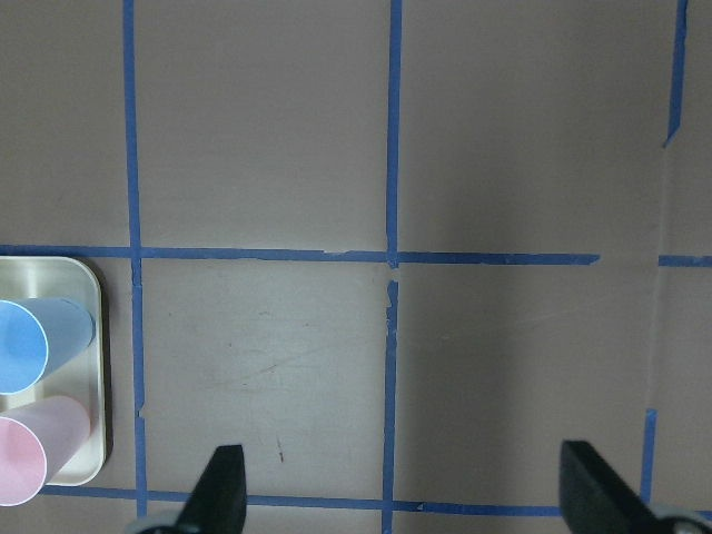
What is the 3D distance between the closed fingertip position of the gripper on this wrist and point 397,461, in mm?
355

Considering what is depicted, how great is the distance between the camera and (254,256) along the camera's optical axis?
47.6 centimetres

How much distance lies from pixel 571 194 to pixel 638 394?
7.69 inches

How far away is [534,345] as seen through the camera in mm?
473

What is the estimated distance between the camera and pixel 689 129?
0.447 meters

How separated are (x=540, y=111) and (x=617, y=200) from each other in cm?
10.5

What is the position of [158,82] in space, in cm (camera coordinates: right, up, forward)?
(-18.3, 16.6, 46.4)

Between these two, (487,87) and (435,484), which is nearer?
(487,87)

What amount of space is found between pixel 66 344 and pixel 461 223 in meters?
0.364

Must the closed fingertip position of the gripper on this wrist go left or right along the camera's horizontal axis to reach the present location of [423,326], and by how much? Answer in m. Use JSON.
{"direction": "right", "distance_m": 0.046}

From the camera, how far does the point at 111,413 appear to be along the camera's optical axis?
1.636 feet

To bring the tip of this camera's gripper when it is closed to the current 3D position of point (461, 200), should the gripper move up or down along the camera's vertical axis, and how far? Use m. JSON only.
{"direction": "up", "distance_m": 0.117}

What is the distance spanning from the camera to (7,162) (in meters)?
0.478

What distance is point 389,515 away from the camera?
49.6cm

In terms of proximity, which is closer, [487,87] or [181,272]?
[487,87]

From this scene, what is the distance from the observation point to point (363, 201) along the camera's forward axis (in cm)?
46.7

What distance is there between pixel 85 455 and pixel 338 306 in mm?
289

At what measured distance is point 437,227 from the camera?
1.530ft

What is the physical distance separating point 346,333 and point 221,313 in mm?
119

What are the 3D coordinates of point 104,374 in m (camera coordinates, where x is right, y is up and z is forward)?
(-0.247, -0.104, 0.494)

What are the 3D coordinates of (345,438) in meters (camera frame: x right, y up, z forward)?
(-0.015, -0.165, 0.491)

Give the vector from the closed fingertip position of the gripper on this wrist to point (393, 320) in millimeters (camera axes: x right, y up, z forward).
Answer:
(18, 8, 316)

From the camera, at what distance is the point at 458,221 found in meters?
0.465

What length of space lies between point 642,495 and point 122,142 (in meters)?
0.585
